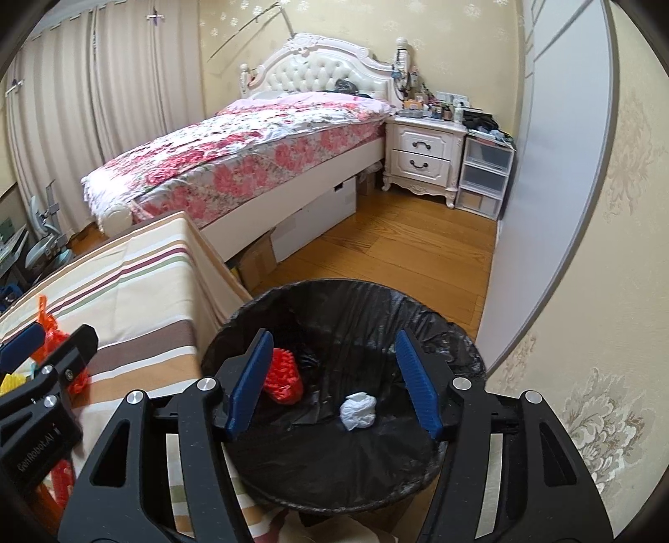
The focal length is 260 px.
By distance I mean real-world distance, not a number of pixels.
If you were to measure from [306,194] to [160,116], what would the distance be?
2501 millimetres

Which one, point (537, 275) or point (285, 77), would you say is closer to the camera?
point (537, 275)

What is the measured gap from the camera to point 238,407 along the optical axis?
0.066 meters

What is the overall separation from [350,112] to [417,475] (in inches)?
59.33

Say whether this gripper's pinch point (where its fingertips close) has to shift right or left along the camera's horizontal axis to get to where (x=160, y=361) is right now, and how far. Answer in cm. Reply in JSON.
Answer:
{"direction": "left", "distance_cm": 14.2}

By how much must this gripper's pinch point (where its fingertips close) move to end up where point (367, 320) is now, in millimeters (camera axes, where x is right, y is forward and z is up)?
(39, 185, -27)

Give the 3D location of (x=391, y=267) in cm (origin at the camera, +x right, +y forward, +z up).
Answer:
(26.7, 120.4, 0.9)

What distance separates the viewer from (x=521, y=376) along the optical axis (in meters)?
0.291

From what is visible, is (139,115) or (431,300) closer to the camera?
(431,300)

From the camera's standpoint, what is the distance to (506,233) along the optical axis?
1022 millimetres

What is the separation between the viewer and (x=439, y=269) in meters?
1.178

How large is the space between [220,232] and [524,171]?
1.221 m

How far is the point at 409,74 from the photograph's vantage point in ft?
4.893

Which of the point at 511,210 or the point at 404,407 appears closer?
the point at 404,407

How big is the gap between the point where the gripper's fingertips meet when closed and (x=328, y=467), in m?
0.181

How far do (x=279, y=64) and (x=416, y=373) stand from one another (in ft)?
9.338

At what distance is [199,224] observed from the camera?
73.8 centimetres

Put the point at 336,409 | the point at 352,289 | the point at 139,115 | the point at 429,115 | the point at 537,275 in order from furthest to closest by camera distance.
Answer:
the point at 139,115
the point at 429,115
the point at 537,275
the point at 352,289
the point at 336,409

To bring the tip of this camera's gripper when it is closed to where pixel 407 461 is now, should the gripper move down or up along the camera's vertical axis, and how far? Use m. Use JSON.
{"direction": "down", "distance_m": 0.142}

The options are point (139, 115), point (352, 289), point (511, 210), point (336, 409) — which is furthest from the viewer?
point (139, 115)

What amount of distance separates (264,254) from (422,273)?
73.6 cm

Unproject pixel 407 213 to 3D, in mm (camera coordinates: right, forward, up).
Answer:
(457, 1583, 357)

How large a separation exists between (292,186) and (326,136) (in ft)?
1.015

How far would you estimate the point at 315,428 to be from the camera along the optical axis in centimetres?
27.1

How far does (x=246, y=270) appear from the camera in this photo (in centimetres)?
105.2

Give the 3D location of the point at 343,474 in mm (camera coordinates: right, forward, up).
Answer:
(7, 190, -197)

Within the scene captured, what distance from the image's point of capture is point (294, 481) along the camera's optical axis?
0.170 meters
